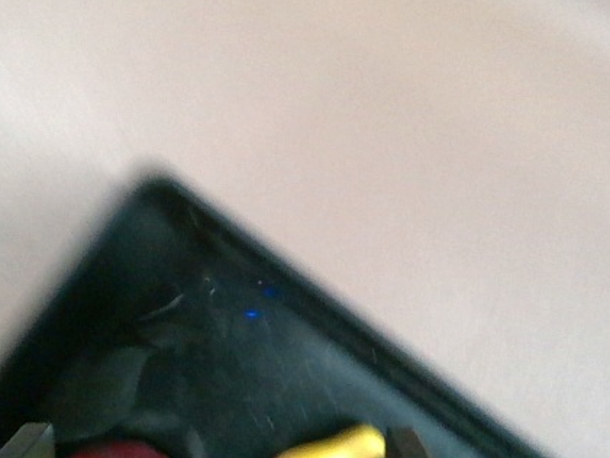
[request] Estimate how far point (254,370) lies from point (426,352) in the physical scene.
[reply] 4 inches
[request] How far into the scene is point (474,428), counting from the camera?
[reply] 12 inches
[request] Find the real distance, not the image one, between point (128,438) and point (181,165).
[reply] 6 inches
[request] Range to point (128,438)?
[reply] 12 inches
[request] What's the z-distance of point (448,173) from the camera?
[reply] 13 inches
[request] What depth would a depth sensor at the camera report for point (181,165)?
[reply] 13 inches
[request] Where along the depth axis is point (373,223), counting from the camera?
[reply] 13 inches
